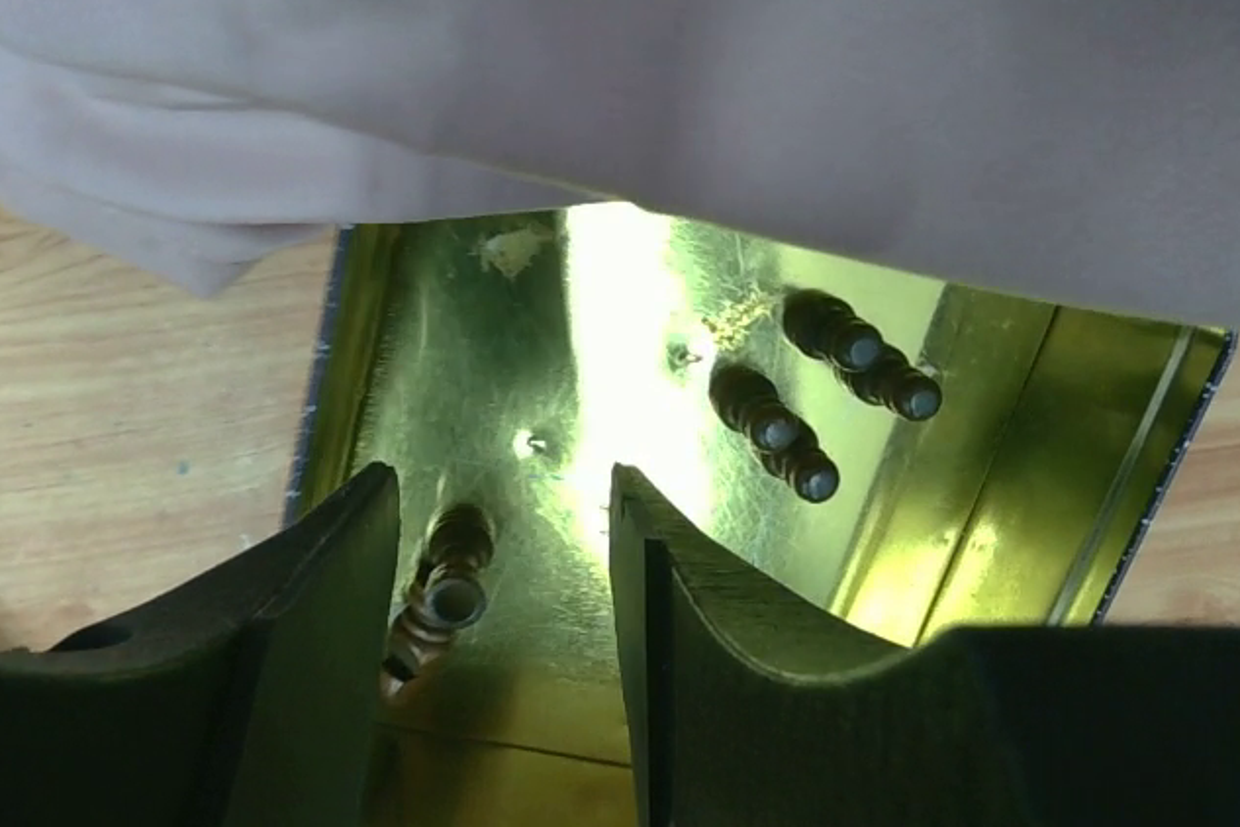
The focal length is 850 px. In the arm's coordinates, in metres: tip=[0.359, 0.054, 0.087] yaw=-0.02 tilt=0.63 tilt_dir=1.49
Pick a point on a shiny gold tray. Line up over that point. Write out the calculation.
Shiny gold tray: pixel (529, 330)
Going straight down, the gripper lands at: (501, 395)
Gap right in the image ≈ 0.007 m
Gap up in the image ≈ 0.016 m
Image right, in the arm's axes = (cos(yaw), sin(yaw)) = (cos(-0.02), sin(-0.02)) = (1.000, -0.020)
Image up, in the arm's axes = (-sin(yaw), cos(yaw)) = (0.020, 1.000)
Move = gap right · image right + gap up · image up = 0.007 · (1.000, -0.020) + 0.016 · (0.020, 1.000) = (0.007, 0.016) m
New position = tip + move = (0.359, 0.054) + (0.007, 0.016) = (0.366, 0.070) m
Distance to move = √(0.007² + 0.016²) = 0.017 m
Already lined up (within 0.02 m)? 0.017 < 0.02, so yes
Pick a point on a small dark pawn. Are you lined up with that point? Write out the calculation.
Small dark pawn: pixel (823, 330)
Going straight down, the gripper lands at: (501, 395)
Gap right in the image ≈ 0.073 m
Gap up in the image ≈ 0.019 m
Image right, in the arm's axes = (cos(yaw), sin(yaw)) = (cos(-0.02), sin(-0.02)) = (1.000, -0.020)
Image up, in the arm's axes = (-sin(yaw), cos(yaw)) = (0.020, 1.000)
Move = gap right · image right + gap up · image up = 0.073 · (1.000, -0.020) + 0.019 · (0.020, 1.000) = (0.073, 0.018) m
New position = tip + move = (0.359, 0.054) + (0.073, 0.018) = (0.432, 0.072) m
Distance to move = √(0.073² + 0.018²) = 0.075 m
Lined up (within 0.02 m)? 0.075 ≥ 0.02, so no
